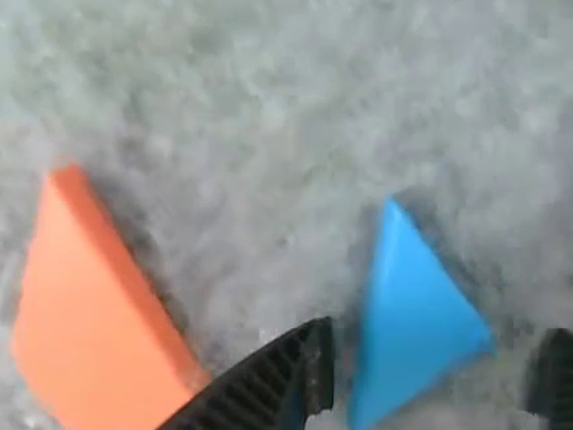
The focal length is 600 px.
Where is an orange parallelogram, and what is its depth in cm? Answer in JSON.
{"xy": [89, 324], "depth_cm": 11.3}
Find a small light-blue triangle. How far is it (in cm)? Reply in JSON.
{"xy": [405, 314], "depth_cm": 12.3}
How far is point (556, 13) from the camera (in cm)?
11.4
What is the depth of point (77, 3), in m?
0.099
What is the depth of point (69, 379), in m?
0.116
